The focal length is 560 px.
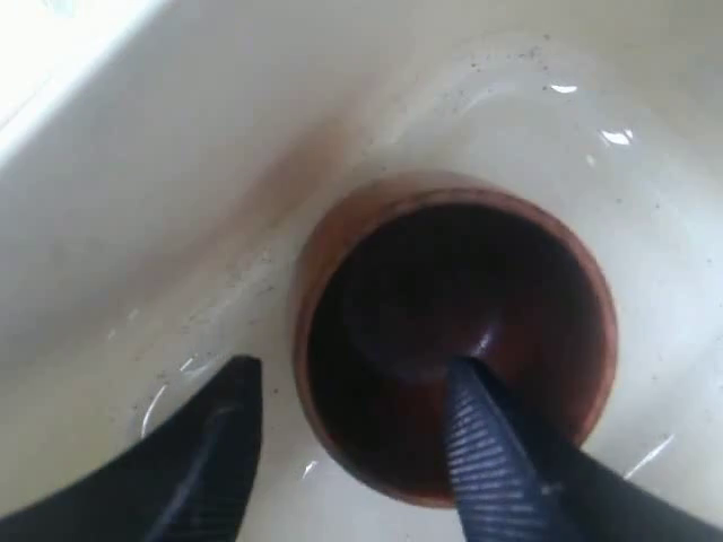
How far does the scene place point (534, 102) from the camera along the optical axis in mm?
184

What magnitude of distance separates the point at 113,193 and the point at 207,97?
44 mm

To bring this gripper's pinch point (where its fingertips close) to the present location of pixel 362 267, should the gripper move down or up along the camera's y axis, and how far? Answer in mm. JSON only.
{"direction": "up", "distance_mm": 26}

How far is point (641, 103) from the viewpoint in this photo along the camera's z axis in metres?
0.177

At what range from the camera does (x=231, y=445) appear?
0.306 ft

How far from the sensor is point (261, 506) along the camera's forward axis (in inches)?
7.49

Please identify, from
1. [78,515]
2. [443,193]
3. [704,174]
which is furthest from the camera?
[704,174]

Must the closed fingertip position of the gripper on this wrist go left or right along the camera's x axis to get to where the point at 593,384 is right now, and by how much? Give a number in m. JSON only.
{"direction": "right", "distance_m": 0.052}

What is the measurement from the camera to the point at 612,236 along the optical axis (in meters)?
0.187

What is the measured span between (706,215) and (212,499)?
0.570 feet

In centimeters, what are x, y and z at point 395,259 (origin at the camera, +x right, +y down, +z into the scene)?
(1.1, 0.4, 16.9)

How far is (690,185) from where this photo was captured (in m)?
0.181

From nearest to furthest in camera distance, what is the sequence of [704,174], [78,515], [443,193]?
1. [78,515]
2. [443,193]
3. [704,174]

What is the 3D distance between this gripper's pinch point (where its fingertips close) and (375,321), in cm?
5.2

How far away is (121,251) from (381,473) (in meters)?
0.118

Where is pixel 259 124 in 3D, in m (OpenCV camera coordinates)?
(-0.033, -0.040, 0.182)

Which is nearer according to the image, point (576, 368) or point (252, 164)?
point (576, 368)

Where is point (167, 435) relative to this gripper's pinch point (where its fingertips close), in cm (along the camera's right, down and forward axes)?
(-2.8, -0.4, -3.7)

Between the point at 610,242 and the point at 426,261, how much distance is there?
66 millimetres

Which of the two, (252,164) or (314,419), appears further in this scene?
(252,164)

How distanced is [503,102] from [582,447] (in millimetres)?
119

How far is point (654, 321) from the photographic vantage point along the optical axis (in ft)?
0.618

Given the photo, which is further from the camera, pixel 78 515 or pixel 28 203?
pixel 28 203

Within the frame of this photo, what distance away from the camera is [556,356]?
137mm

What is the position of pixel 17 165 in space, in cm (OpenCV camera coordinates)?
(-11.0, -2.6, 18.0)

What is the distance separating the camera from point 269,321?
0.614ft

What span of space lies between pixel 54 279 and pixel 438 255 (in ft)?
0.413
